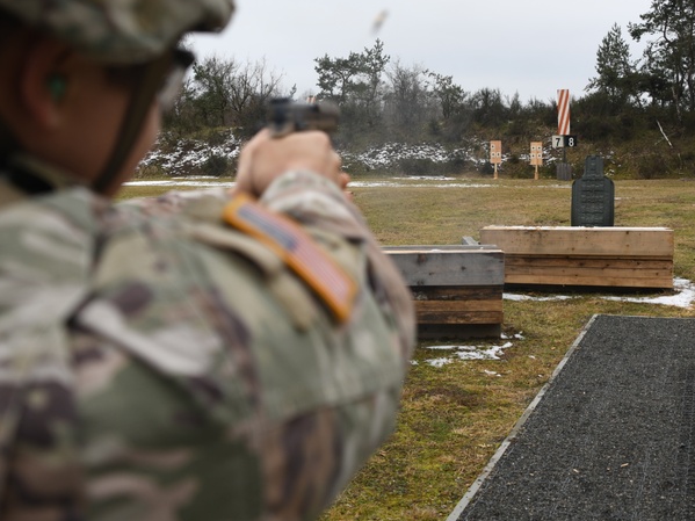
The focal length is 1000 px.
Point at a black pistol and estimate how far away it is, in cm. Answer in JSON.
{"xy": [301, 116], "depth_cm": 111.3}
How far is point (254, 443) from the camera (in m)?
0.750
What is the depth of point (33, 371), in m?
0.701
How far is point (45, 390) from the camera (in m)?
0.700
